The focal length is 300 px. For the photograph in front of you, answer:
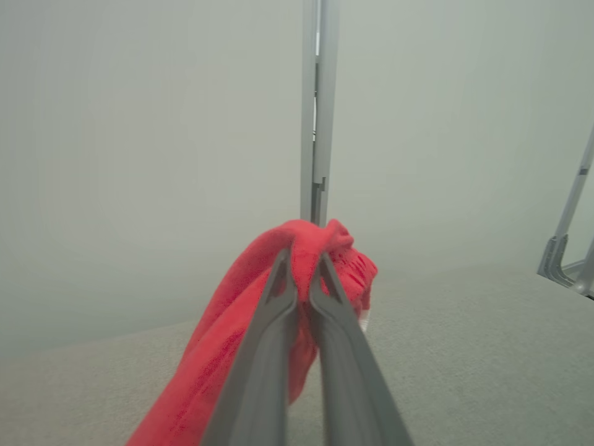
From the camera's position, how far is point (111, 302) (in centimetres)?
63.4

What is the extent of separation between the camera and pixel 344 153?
0.717 m

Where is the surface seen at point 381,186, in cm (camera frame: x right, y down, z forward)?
(21.6, -9.2, 78.0)

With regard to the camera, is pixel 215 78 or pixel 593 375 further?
pixel 215 78

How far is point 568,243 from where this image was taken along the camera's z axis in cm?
114.3

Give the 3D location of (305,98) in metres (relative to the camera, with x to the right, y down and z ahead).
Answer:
(0.019, -0.258, 0.644)

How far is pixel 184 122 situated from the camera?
1.894 feet

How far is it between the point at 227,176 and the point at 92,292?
35.9 cm

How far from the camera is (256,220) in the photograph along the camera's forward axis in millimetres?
691

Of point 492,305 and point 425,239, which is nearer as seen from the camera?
point 492,305

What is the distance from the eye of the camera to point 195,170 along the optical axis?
612mm

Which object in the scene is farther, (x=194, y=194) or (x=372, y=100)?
(x=372, y=100)

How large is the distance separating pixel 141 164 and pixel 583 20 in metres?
1.202

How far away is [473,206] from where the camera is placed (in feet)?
2.984

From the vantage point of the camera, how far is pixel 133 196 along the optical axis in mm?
587

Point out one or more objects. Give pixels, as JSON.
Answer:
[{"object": "red cloth", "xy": [231, 334]}]

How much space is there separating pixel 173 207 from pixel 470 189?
0.804 meters

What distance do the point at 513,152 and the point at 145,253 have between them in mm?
1027
